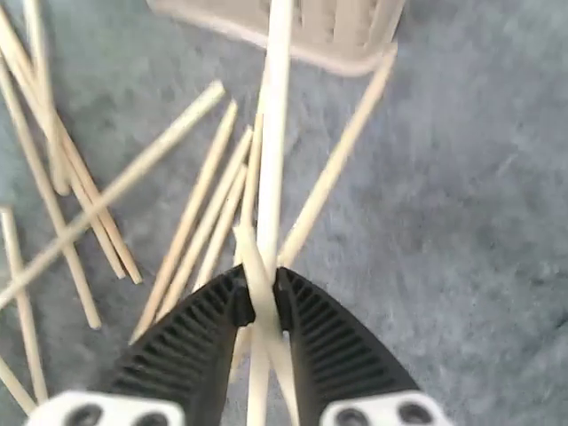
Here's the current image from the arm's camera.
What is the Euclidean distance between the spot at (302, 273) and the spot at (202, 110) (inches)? Estimated: 4.2 inches.
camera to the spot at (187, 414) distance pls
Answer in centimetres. About 7.6 centimetres from the camera.
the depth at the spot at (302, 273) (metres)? Depth: 0.219 metres.
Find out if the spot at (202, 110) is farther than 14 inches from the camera Nope
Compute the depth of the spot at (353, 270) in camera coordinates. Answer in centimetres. Maybe 21.7 centimetres.
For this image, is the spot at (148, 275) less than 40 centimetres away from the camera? Yep
